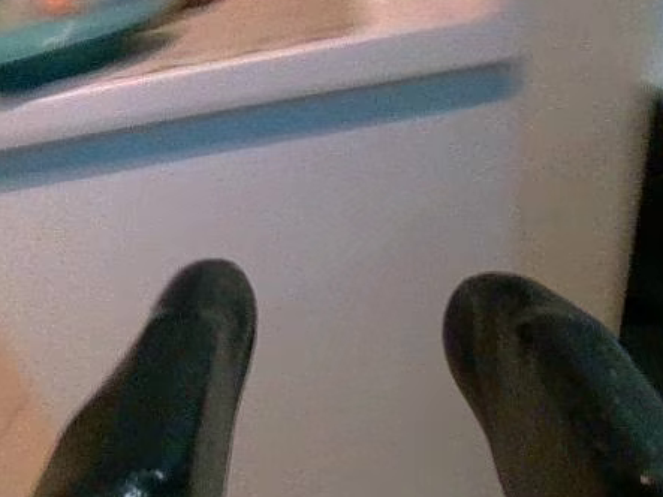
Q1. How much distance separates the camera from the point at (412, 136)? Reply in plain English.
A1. The camera is 47.0cm from the point at (412, 136).

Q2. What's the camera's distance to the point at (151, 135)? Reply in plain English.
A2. The point at (151, 135) sits about 47.3cm away.

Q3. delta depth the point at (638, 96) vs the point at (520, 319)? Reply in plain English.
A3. About 36.0cm.

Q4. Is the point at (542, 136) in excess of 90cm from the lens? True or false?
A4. false

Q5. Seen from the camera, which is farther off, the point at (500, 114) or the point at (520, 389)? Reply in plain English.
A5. The point at (500, 114).

